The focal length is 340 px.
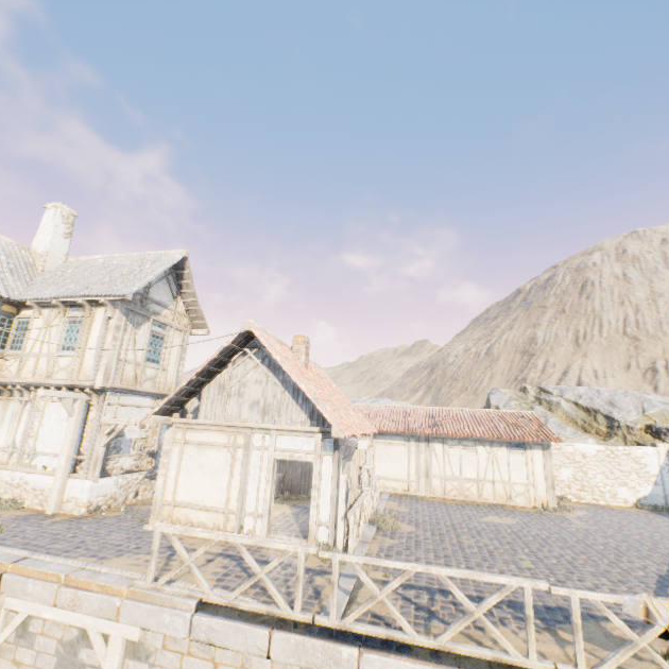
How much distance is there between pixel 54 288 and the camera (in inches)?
513

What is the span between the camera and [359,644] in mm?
5234

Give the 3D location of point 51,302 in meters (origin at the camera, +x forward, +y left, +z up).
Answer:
(12.38, 10.34, 1.17)

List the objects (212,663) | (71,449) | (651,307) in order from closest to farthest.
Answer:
(212,663), (71,449), (651,307)

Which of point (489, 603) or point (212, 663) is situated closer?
point (489, 603)

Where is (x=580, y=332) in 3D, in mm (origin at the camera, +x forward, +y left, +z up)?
(52630, -37967, 173)

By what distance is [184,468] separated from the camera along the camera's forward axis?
10326 millimetres

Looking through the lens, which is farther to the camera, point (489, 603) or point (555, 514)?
point (555, 514)

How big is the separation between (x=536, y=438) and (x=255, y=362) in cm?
1350

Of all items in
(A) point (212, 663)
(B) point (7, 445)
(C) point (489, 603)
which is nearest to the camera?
(C) point (489, 603)

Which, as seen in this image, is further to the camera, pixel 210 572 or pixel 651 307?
pixel 651 307

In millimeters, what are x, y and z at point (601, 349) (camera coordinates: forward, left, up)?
(47554, -37271, -2215)

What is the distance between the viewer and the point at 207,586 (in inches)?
237

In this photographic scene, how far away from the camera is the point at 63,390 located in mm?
11733

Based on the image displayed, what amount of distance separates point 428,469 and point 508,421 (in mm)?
5095

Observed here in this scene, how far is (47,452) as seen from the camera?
1171 cm

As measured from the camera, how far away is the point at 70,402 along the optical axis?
36.7 ft

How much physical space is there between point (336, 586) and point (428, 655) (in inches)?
63.3

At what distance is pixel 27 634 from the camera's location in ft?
21.0

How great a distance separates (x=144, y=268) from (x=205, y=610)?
1191 cm

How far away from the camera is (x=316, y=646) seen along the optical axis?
205 inches

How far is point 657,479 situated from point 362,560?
20392 millimetres

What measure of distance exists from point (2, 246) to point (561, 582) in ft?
72.0
